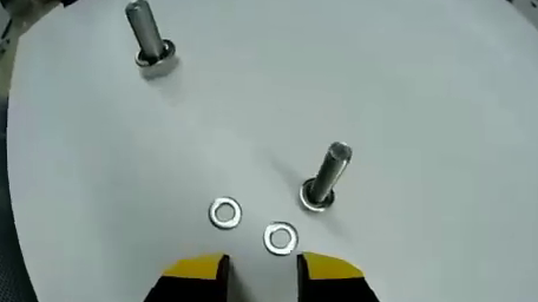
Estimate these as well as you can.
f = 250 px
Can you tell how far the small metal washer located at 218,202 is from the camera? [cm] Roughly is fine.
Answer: Looks like 14 cm.
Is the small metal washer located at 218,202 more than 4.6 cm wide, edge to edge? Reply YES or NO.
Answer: NO
